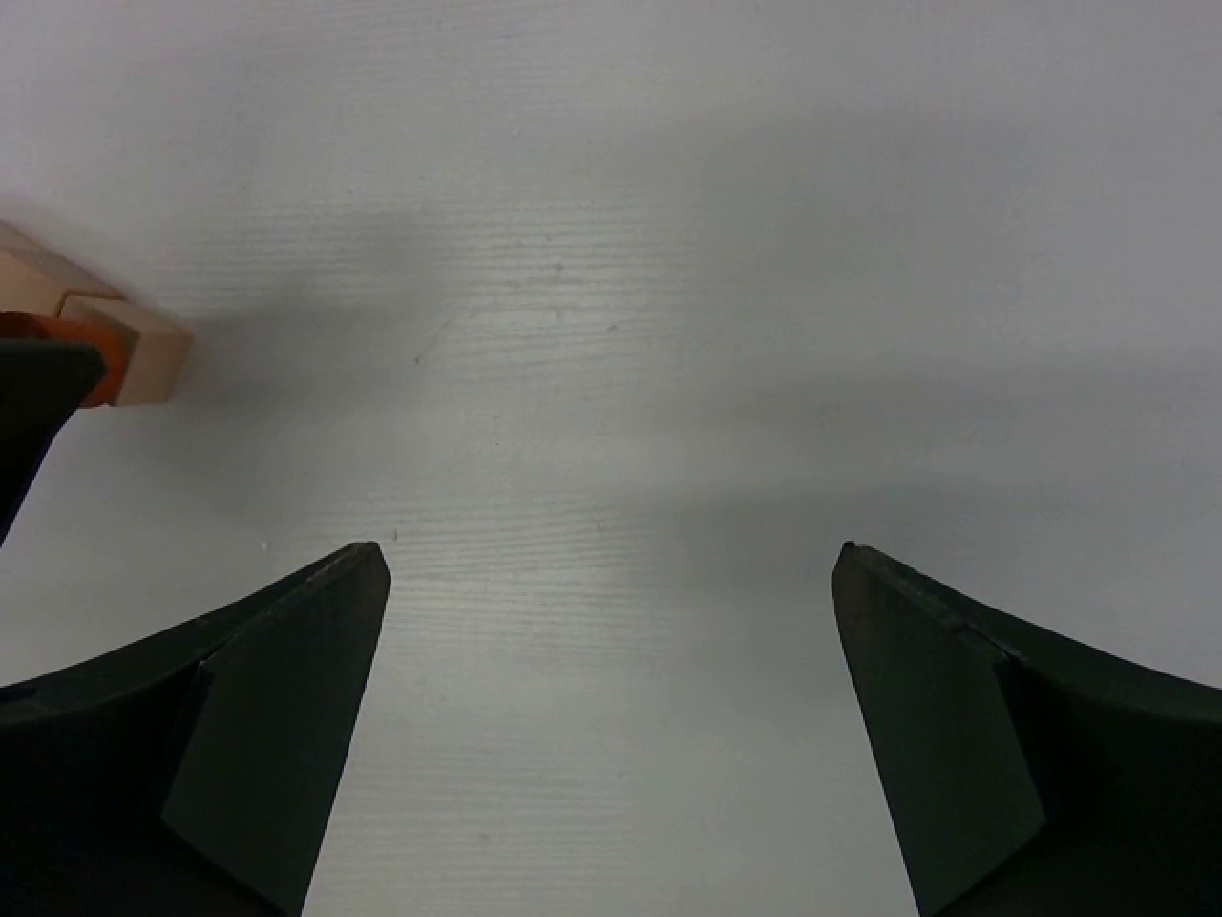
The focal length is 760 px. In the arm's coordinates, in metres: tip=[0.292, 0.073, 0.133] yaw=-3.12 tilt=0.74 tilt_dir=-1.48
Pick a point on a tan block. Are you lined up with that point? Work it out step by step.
Tan block: at (159, 342)
Going straight down, the gripper lands at: (632, 467)
Gap right in the image ≈ -0.171 m
Gap up in the image ≈ 0.048 m
Image right, in the arm's axes = (cos(yaw), sin(yaw)) = (cos(-3.12), sin(-3.12)) = (-1.000, -0.022)
Image up, in the arm's axes = (-sin(yaw), cos(yaw)) = (0.022, -1.000)
Move = gap right × image right + gap up × image up = -0.171 × (-1.000, -0.022) + 0.048 × (0.022, -1.000) = (0.172, -0.044) m
New position = tip + move = (0.292, 0.073) + (0.172, -0.044) = (0.464, 0.029) m
Length of the move = √(0.172² + (-0.044)²) = 0.178 m
Lined up (within 0.02 m)? 0.178 ≥ 0.02, so no
